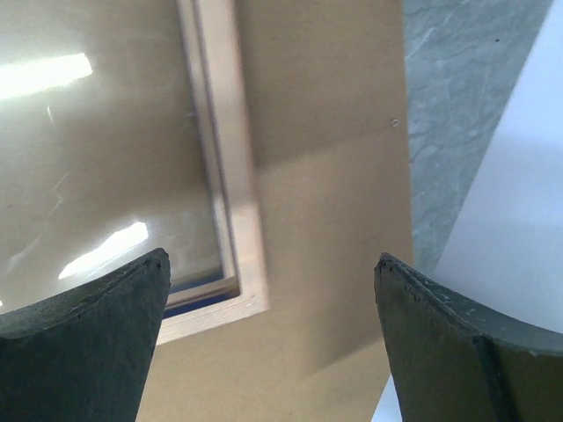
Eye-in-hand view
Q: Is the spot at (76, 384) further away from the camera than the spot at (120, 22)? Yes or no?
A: no
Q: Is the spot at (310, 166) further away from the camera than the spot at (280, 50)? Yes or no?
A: yes
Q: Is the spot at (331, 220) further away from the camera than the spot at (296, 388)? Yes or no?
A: no
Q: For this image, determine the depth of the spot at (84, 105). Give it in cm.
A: 16.8
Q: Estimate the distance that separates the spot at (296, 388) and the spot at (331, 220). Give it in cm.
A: 13.5
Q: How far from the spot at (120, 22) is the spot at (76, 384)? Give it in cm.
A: 14.5
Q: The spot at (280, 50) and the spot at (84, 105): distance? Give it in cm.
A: 9.6
